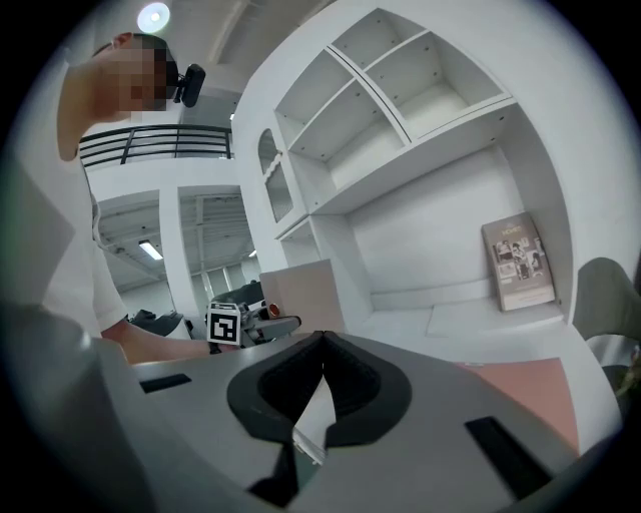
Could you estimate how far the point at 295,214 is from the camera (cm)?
Looks like 60.4 centimetres.
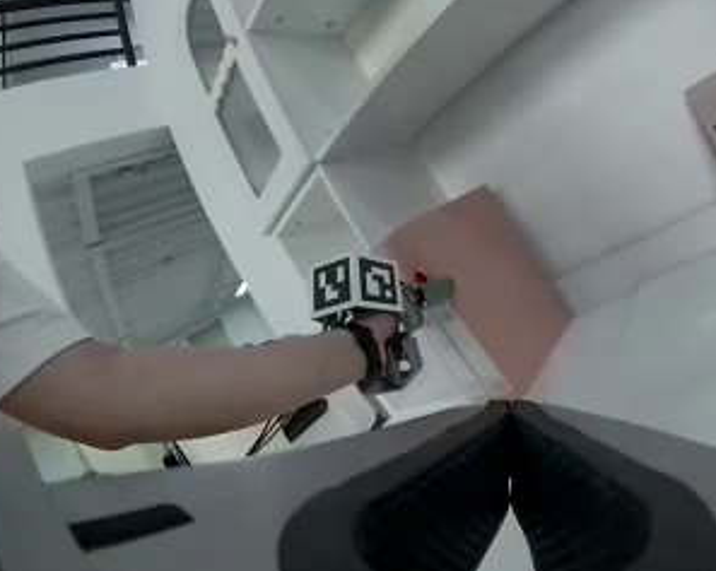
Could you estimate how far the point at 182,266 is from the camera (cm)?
Looks like 438.1 centimetres.
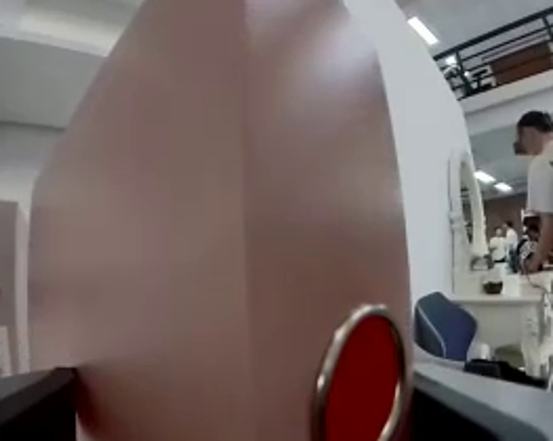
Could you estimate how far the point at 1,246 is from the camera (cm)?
Looks like 21.9 centimetres.
